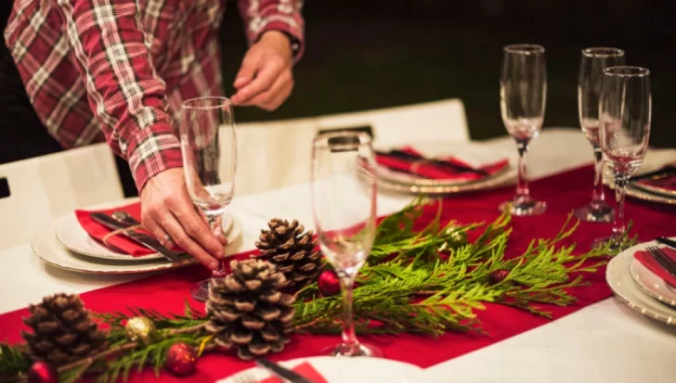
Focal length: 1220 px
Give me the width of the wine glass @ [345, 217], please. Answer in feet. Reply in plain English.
Probably around 0.2 feet.
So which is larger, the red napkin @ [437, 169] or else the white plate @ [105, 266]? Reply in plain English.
The bigger one is the white plate.
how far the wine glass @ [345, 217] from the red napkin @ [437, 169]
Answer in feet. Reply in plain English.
My estimate is 2.1 feet.
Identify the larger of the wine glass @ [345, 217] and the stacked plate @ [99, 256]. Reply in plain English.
Probably the stacked plate.
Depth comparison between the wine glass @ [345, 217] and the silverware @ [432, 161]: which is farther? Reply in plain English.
I think the silverware.
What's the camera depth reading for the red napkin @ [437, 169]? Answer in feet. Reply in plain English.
5.9 feet or so.
